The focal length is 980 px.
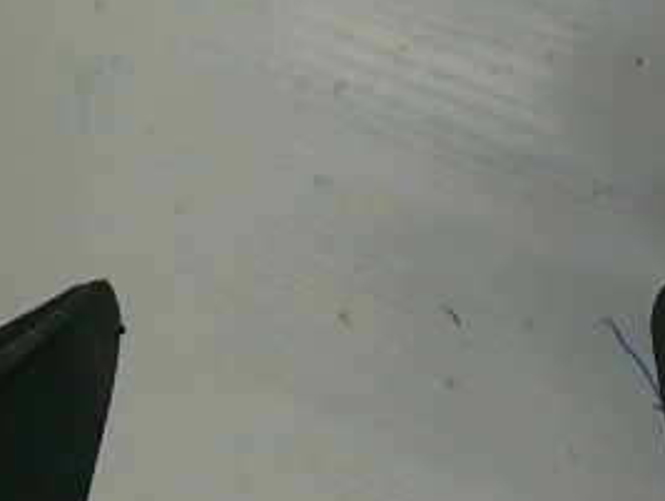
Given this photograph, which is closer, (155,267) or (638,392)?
(638,392)

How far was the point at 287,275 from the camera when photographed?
0.258 m

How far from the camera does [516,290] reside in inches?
8.77

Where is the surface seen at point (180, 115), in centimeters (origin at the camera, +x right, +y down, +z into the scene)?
(-4.0, -3.6, 26.1)

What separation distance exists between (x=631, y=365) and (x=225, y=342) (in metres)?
0.115

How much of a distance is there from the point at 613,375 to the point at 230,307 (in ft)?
0.352

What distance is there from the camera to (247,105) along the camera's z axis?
24.7 cm

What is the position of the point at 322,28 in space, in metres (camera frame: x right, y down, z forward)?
(-0.002, -0.052, 0.229)

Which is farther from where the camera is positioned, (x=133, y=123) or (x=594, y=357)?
(x=133, y=123)

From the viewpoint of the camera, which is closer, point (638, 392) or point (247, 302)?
point (638, 392)

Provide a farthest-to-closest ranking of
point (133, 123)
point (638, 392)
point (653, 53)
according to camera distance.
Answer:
point (133, 123) > point (638, 392) > point (653, 53)

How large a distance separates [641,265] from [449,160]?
4.8cm

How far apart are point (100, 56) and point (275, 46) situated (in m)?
0.059

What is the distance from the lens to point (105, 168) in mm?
282

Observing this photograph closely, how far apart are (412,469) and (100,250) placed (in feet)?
0.367

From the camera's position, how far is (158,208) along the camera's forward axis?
0.904 ft

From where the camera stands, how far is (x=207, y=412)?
291 mm

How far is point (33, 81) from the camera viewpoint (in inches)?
11.29

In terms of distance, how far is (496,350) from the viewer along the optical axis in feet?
0.758

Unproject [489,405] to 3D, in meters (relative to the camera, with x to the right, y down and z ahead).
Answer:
(0.038, 0.037, 0.237)

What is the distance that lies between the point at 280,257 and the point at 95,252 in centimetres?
6.8

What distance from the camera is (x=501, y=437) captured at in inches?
9.36

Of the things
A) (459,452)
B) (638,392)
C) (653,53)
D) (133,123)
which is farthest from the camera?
(133,123)
